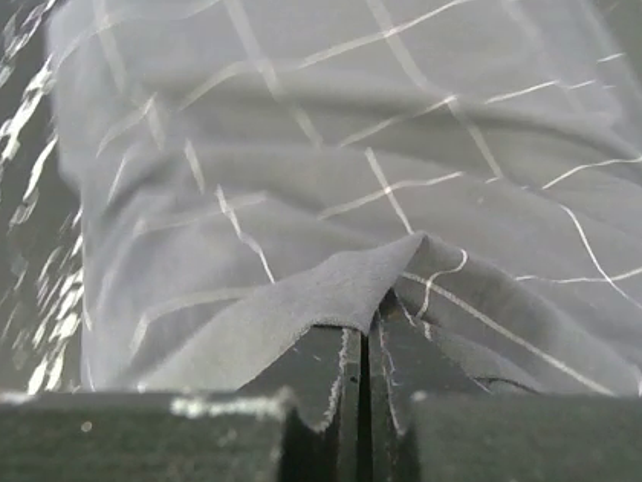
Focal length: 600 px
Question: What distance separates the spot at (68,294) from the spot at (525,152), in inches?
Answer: Approximately 15.1 inches.

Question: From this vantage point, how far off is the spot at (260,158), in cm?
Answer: I'd estimate 41.7 centimeters.

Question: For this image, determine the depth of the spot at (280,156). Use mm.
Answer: 415 millimeters from the camera.

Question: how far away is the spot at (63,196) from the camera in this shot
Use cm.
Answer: It's about 54.5 centimeters away.

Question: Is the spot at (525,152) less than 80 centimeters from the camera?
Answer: yes

